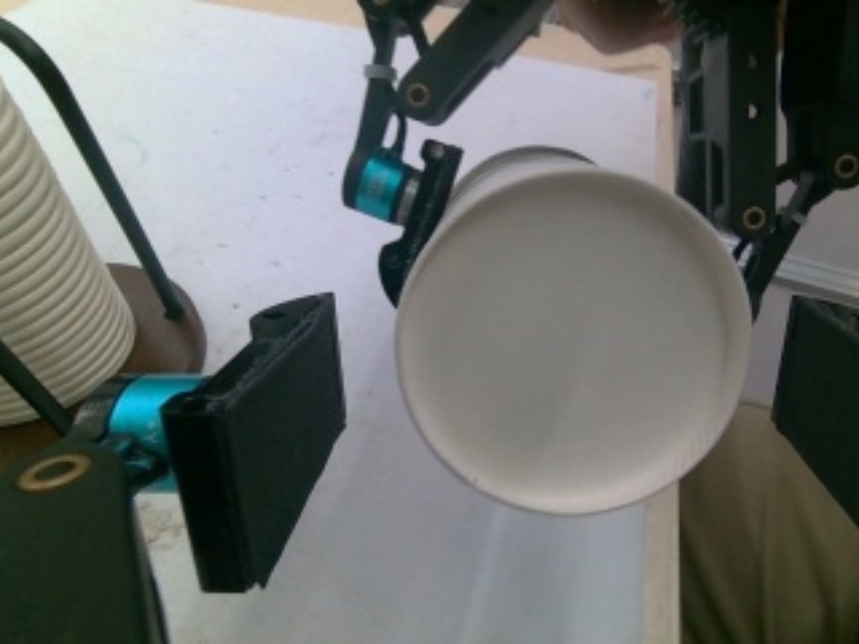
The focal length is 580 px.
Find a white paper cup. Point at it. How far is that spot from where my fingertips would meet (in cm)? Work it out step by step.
Where the fingertips would meet: pixel (557, 360), depth ≈ 11.4 cm
White paper cup: pixel (575, 320), depth ≈ 8.9 cm
Ahead = object depth − fingertip depth = 8.9 − 11.4 = -2.5 cm
Right of the fingertips ≈ 0.1 cm
Down from the fingertips ≈ -0.8 cm
Straight-line distance = √(ahead² + right² + down²) = √((-2.5)² + 0.1² + (-0.8)²) = 2.6 cm
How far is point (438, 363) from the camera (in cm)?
8.9
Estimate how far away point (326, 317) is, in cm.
9.9
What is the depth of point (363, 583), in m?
0.203
